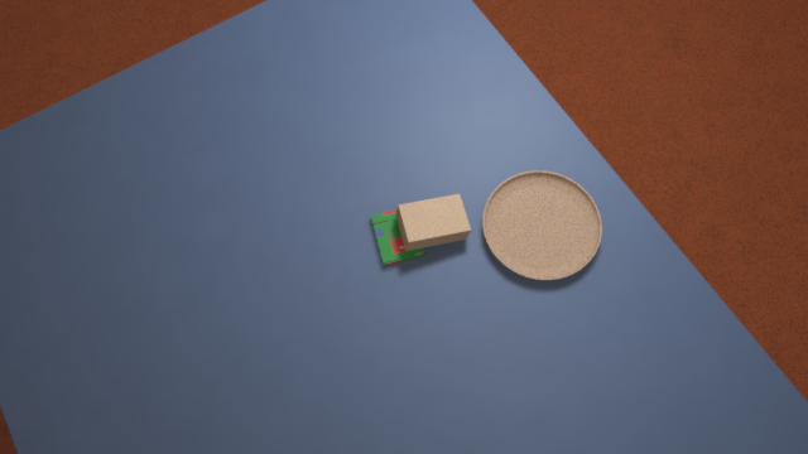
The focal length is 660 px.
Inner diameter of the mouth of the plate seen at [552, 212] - 17 cm
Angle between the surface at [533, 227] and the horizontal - 0 degrees
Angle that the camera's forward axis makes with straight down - 22 degrees
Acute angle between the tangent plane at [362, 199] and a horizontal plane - 0 degrees
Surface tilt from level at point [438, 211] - 8 degrees
